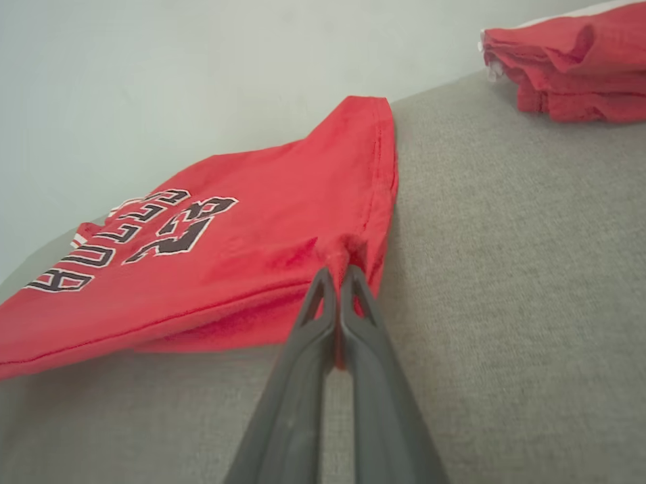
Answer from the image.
how far away is pixel (27,428) from the camera in this shot
Answer in millimetres.
approx. 236 mm
Is pixel (156,146) nearer than 1000 mm to the camera or not?
yes
Please determine how far apart pixel (580,304) and pixel (1,90) are. Answer in millimetres.
approx. 880 mm
